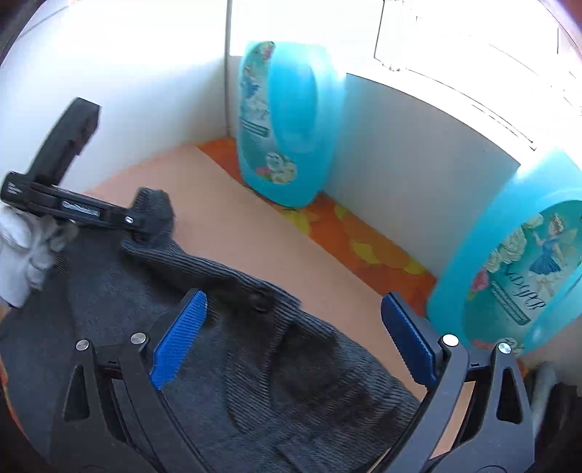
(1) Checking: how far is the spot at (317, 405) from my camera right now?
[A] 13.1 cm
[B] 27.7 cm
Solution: [A] 13.1 cm
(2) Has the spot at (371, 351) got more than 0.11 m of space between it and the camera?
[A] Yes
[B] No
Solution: [A] Yes
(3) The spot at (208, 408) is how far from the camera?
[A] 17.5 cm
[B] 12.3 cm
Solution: [B] 12.3 cm
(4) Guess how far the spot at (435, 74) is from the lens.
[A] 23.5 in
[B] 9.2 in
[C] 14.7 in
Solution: [A] 23.5 in
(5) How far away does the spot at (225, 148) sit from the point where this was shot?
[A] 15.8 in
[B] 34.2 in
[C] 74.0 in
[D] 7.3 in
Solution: [A] 15.8 in
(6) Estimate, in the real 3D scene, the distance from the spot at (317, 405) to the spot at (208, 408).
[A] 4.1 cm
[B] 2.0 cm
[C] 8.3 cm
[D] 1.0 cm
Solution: [C] 8.3 cm
